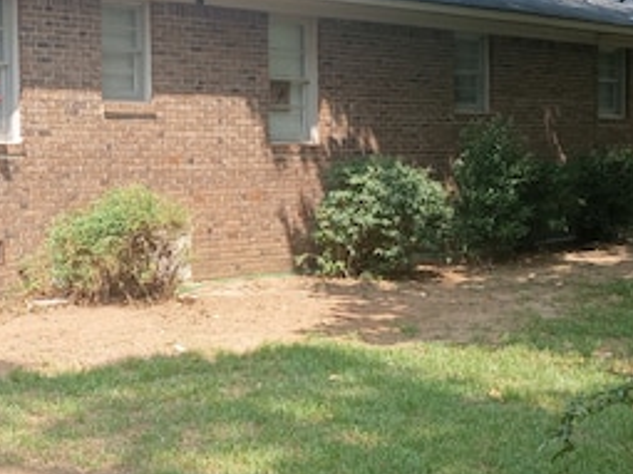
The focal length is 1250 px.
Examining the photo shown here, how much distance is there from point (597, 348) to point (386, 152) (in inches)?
269

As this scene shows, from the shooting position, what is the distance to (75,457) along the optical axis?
19.5 feet

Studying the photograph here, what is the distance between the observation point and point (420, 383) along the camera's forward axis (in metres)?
8.02

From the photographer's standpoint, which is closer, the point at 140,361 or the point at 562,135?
the point at 140,361

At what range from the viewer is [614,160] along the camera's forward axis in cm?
1823

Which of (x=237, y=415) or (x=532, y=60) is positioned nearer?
(x=237, y=415)

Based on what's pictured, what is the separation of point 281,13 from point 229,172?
2.06 metres

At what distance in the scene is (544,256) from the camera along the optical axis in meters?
16.6

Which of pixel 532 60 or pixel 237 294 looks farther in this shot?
pixel 532 60

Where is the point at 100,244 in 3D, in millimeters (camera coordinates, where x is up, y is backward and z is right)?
(-69, -11267, -1968)

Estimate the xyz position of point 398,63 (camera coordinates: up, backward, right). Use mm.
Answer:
(2213, -16145, 1025)

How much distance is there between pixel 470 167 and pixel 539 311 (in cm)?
414

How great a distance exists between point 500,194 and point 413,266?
59.6 inches

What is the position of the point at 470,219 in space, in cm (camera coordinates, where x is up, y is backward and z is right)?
(21, -1500, 178)

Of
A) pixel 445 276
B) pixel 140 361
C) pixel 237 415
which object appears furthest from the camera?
pixel 445 276

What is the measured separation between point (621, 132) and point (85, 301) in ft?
38.8

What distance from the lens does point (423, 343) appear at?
976cm

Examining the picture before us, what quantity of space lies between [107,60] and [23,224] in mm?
2054

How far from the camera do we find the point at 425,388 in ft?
25.8

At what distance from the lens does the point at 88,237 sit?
1131 cm

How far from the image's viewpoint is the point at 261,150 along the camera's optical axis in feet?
47.0

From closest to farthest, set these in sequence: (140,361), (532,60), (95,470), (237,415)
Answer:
(95,470), (237,415), (140,361), (532,60)

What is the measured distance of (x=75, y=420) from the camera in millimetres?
6795
